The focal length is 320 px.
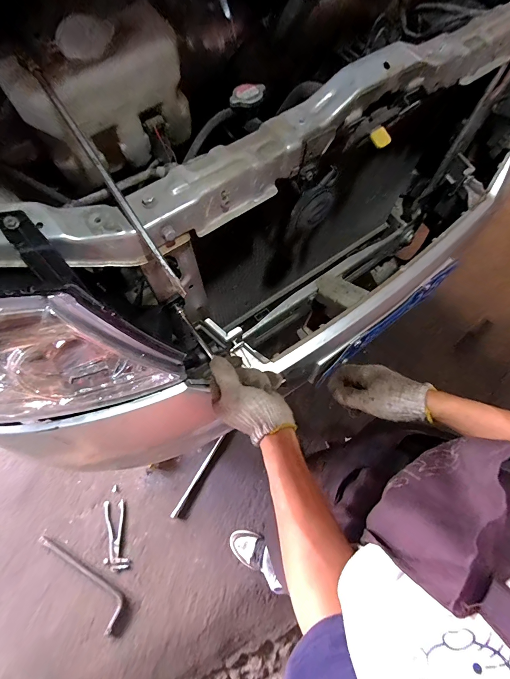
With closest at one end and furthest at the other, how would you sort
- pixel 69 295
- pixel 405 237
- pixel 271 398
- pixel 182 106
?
pixel 69 295 < pixel 271 398 < pixel 182 106 < pixel 405 237

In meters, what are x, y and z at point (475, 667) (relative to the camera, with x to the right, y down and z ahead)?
(0.111, 0.165, 0.161)

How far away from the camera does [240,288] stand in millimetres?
819

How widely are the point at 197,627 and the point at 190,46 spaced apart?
163.2 cm

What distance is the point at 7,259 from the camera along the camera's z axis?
0.341m

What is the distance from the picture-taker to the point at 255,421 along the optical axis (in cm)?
38.0

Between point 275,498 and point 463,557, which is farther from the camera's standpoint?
point 275,498

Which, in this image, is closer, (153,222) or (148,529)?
(153,222)

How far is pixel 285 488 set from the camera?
0.353 meters

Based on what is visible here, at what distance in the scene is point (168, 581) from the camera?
3.986 feet

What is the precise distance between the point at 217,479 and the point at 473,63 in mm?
1417

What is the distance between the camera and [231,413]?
39.1 centimetres

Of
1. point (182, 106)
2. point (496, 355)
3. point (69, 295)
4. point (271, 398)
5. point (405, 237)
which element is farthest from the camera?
point (496, 355)

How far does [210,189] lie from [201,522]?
1297 mm

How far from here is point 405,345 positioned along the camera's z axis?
5.822 feet

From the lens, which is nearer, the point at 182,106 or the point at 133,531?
the point at 182,106

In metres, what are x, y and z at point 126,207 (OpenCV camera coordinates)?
(-0.139, -0.143, 0.345)

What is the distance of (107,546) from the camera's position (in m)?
1.265

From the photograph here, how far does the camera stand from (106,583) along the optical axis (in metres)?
1.200

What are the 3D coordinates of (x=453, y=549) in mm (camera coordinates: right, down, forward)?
(138, 147, 223)

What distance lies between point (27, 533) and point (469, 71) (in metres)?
1.913

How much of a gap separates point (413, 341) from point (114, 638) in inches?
72.63

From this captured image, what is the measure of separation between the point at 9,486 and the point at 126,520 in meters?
0.521
